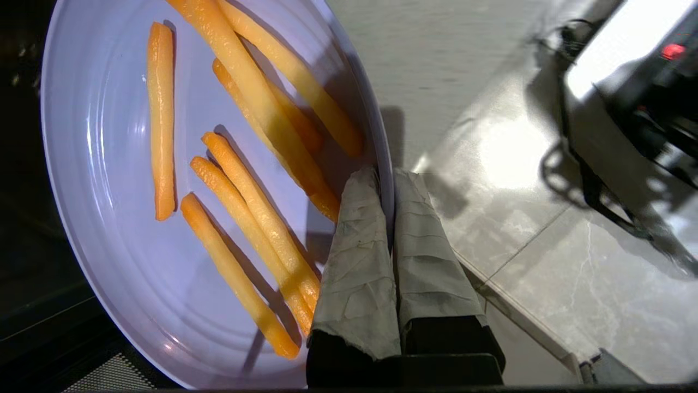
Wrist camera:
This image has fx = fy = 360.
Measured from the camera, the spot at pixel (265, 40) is 142 millimeters away.
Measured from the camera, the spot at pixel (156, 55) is 166 millimeters away.
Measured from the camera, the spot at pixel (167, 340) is 191 millimeters away.
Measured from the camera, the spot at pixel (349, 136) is 140 millimeters away.
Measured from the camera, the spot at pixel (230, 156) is 169 millimeters away.
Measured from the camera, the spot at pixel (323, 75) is 142 millimeters away.
